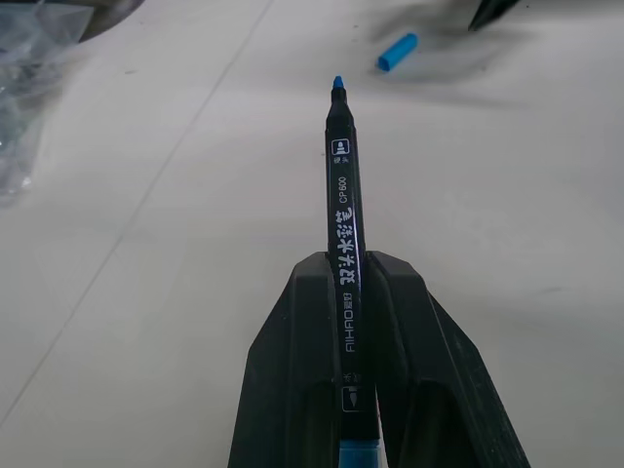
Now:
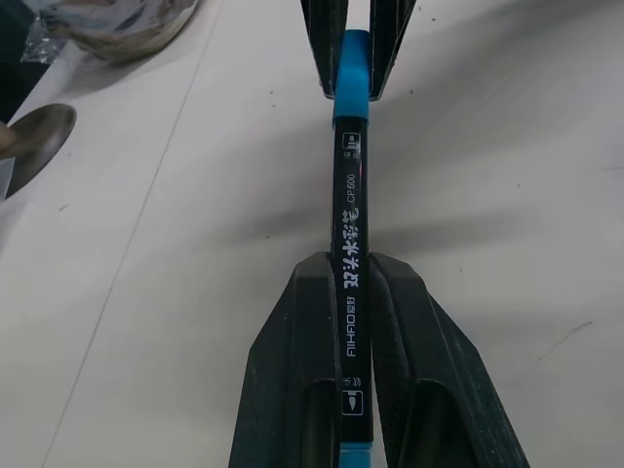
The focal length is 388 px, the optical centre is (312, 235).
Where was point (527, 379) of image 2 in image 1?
[498, 306]
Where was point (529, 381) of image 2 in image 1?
[499, 307]
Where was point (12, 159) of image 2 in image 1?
[88, 9]
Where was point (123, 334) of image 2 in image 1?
[180, 195]
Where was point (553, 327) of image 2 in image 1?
[529, 277]
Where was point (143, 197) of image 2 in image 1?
[215, 85]
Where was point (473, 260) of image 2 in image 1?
[488, 216]
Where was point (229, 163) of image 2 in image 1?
[303, 78]
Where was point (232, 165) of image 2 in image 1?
[305, 80]
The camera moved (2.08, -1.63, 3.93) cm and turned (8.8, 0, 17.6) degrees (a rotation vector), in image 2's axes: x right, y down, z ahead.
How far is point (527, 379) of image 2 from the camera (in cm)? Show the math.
In image 1: (498, 306)
Lens distortion: small
With the camera's turn undone = (498, 306) rotated by (-8.8, 0, -17.6) degrees = (526, 306)
Disparity in y = 306 − 379 = -73 px
Pixels from centre = 306 − 235 = 71 px
Depth = (focal length × move down − pixels from centre × move ahead) / disparity = (388 × (-1.63) − 71 × 3.93) / (-73) = (-632.44 − 279.03) / (-73) = -911.47 / (-73) = 12.5 cm
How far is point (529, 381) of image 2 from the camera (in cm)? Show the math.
In image 1: (499, 307)
Lens distortion: small
With the camera's turn undone = (499, 307) rotated by (-8.8, 0, -17.6) degrees = (527, 307)
Disparity in y = 307 − 381 = -74 px
Pixels from centre = 307 − 235 = 72 px
Depth = (focal length × move down − pixels from centre × move ahead) / disparity = (388 × (-1.63) − 72 × 3.93) / (-74) = (-632.44 − 282.96) / (-74) = -915.4 / (-74) = 12.4 cm
